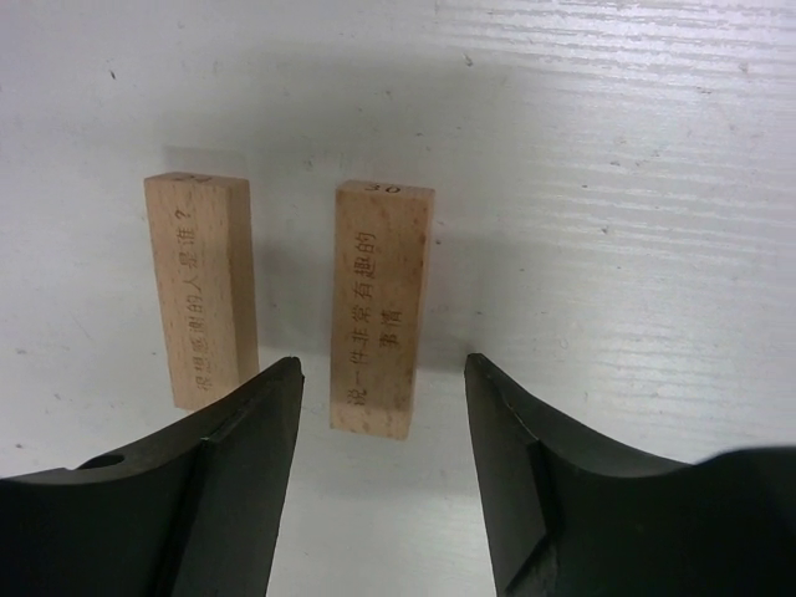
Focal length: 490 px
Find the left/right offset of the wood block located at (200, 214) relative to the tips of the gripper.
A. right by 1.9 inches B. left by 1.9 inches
B
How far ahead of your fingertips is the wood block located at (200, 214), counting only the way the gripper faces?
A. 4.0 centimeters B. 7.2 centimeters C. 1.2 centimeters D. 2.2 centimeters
D
